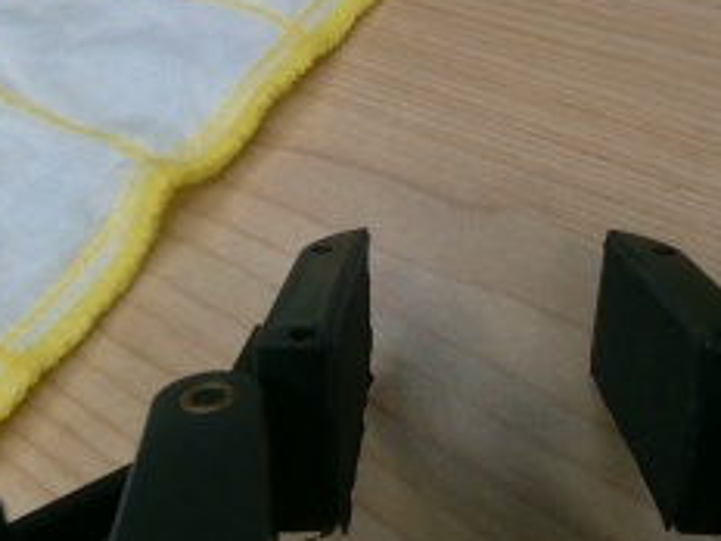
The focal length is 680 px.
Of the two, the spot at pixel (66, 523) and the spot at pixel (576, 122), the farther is the spot at pixel (576, 122).
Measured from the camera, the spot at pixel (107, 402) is 4.7 in away.
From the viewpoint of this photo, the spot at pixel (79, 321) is 5.0 in away.
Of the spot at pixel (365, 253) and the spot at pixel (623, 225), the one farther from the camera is the spot at pixel (623, 225).
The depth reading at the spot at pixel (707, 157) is 4.9 in.
